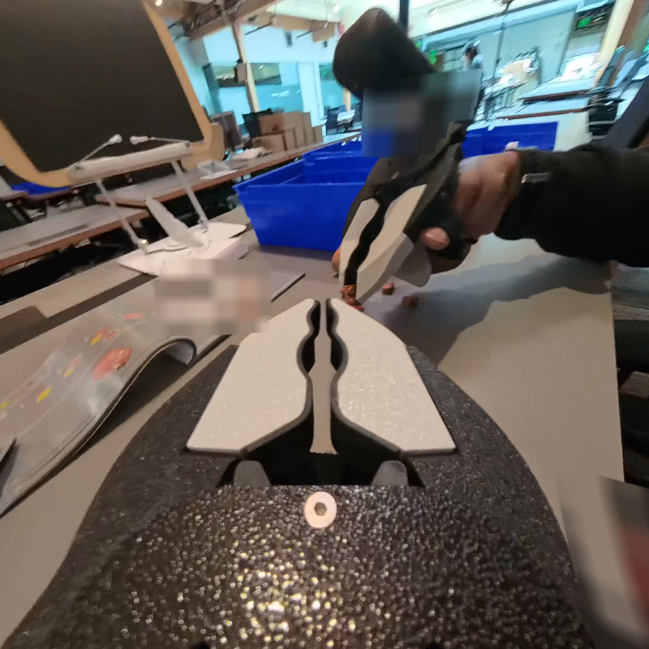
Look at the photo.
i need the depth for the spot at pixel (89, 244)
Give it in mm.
Somewhere near 1410 mm.
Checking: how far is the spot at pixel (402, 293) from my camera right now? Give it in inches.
It's roughly 12.6 in from the lens.
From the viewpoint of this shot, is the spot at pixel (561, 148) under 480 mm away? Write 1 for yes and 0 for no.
0
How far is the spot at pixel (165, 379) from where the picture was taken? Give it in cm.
The depth is 26.1 cm.
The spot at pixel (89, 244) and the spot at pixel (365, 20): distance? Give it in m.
The distance is about 1.778 m.
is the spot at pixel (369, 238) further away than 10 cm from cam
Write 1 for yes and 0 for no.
1
